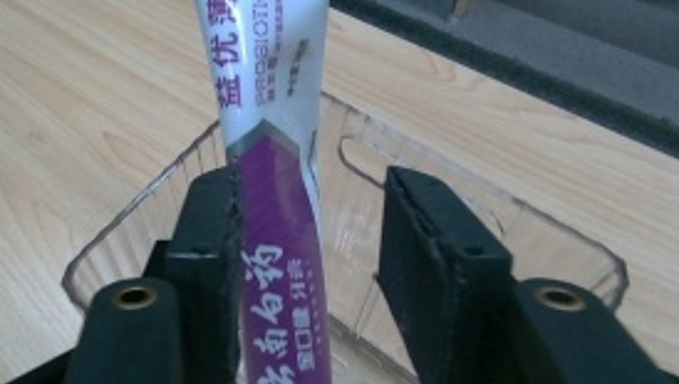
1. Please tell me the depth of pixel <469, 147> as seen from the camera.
That's 313 millimeters.
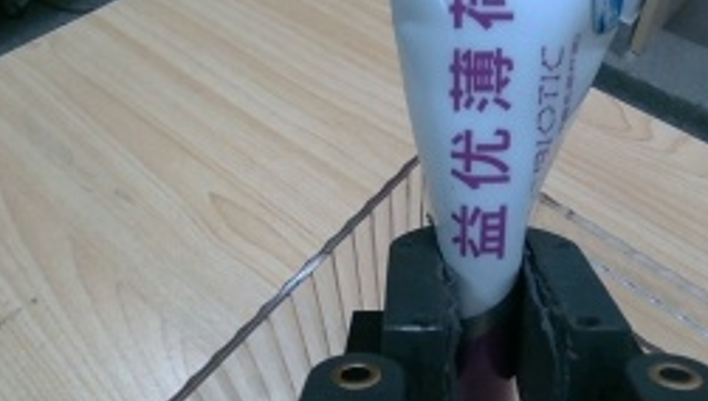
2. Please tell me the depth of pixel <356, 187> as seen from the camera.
That's 282 millimeters.
